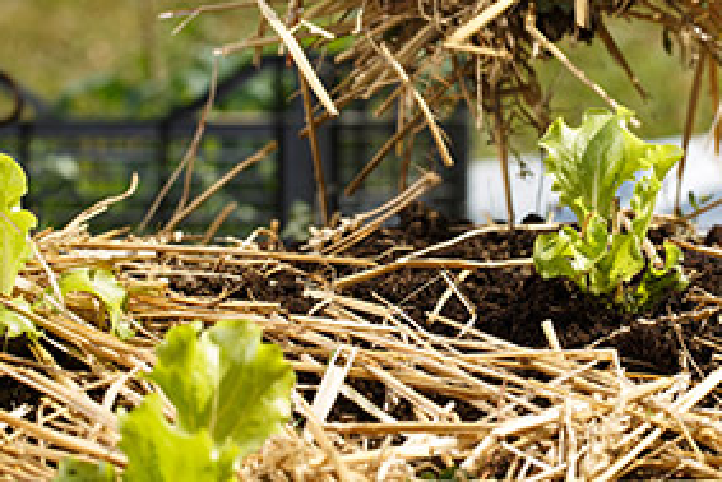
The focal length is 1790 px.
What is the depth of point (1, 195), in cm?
84.6
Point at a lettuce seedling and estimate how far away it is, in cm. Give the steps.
Location: (603, 218)
Opposite edges: (590, 113), (626, 309)
Size in pixels = √((626 - 590)² + (309 - 113)²) = 199 px
Physical size ≈ 10.1 cm
Distance from the camera = focal length · physical size / size in pixels = 1790 · 10.1 / 199 = 90.8 cm
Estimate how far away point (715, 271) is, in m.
0.945
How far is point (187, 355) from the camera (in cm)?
73.4
